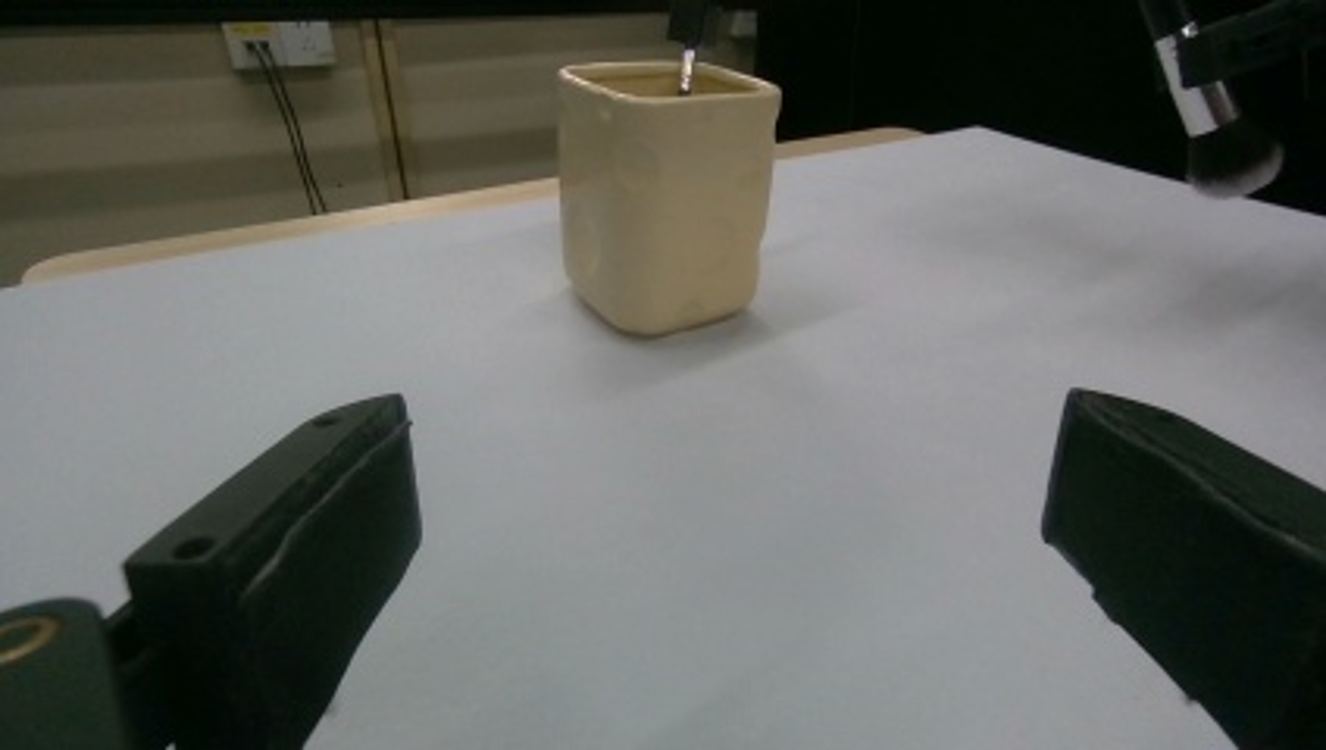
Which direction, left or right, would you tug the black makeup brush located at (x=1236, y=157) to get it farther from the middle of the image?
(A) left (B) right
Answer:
B
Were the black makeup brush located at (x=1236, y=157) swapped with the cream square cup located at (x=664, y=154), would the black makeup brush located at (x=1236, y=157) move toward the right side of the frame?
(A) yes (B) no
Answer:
B
